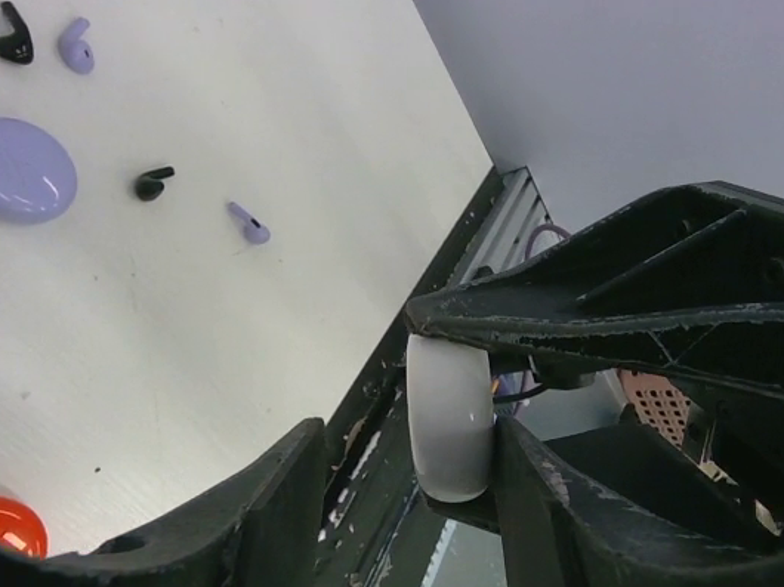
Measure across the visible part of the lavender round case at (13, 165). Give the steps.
Real size ≈ 4.9 cm
Endpoints: (13, 119), (13, 222)
Size in the image = 222 - 119 = 103 px
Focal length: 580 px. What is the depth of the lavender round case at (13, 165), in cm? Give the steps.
Depth = focal length * real size / size in the image = 580 * 4.9 / 103 = 27.6 cm
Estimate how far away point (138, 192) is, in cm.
32.4
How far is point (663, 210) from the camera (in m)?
0.14
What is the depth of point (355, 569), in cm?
41.2
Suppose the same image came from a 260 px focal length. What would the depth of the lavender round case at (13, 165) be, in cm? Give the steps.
Depth = focal length * real size / size in the image = 260 * 4.9 / 103 = 12.4 cm
